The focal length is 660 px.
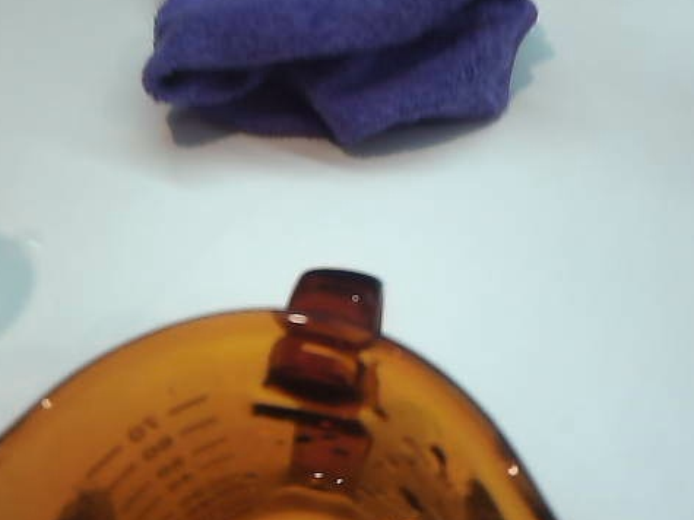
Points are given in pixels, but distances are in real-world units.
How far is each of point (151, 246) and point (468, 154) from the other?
10.9cm

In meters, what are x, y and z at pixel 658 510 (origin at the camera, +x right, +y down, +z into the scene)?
(0.070, 0.056, 0.151)

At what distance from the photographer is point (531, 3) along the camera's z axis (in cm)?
22.8

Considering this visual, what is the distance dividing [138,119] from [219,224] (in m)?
0.060

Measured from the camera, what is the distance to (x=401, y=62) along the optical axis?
21.5 cm

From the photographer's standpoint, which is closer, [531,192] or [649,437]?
[649,437]

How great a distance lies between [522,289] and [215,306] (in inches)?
3.42

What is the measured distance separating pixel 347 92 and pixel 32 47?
13.4cm

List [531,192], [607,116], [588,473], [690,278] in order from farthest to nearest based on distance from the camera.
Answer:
[607,116]
[531,192]
[690,278]
[588,473]

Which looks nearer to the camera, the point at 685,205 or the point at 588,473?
the point at 588,473

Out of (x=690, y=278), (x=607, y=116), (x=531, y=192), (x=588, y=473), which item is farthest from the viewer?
(x=607, y=116)

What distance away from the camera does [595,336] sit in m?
0.181

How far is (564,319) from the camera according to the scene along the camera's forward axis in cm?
18.5

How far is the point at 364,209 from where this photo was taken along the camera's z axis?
20.9 cm

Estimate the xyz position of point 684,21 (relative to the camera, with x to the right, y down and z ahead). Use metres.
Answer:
(0.146, -0.103, 0.287)

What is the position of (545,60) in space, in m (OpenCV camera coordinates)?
(0.079, -0.080, 0.264)

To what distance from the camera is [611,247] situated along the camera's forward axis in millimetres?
202

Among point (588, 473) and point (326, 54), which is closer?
point (588, 473)

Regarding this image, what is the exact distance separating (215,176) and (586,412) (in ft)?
0.431

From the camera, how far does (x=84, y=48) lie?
260mm

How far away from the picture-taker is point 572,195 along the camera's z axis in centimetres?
21.6

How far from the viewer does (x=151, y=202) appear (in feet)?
0.683

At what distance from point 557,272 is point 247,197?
0.097m
